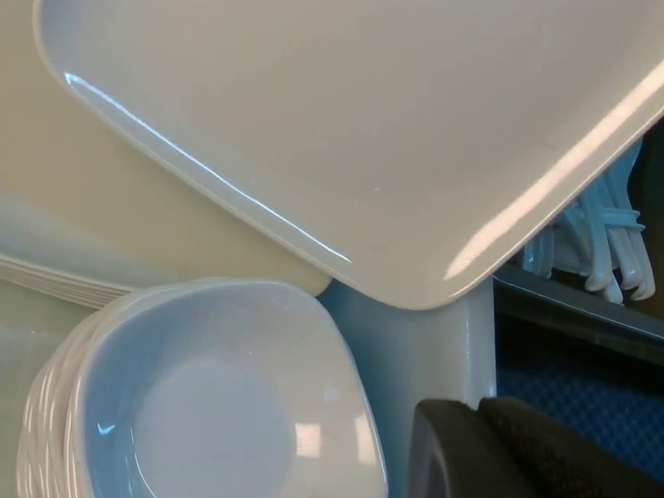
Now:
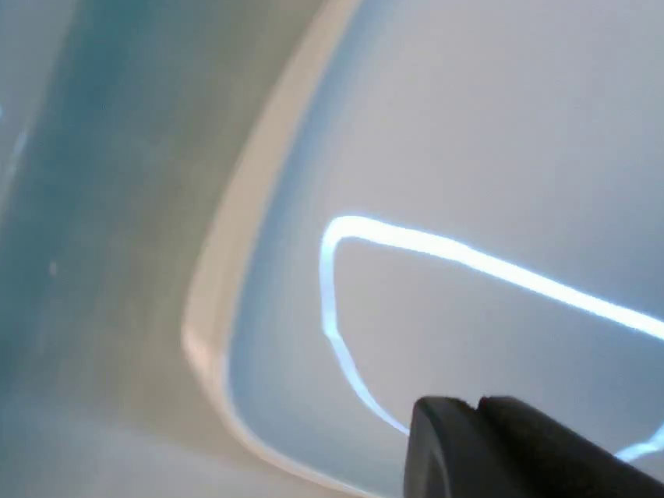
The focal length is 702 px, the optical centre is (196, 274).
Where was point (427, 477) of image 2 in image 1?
on the gripper
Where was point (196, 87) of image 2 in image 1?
out of view
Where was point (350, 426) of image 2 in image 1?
[11, 238]
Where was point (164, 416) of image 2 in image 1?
out of view
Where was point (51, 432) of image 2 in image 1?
out of view
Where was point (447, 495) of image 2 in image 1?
on the gripper
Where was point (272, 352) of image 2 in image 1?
out of view
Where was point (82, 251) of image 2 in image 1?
out of view
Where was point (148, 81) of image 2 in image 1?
out of view
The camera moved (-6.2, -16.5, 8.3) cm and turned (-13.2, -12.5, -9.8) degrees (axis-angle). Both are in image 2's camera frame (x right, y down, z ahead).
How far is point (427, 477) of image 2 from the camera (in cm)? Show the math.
Match in image 1: it moves with the camera, so can't triangulate
Estimated depth ≈ 10.4 cm
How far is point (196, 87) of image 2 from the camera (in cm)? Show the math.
Match in image 1: out of view, so can't triangulate
Estimated depth ≈ 29.6 cm
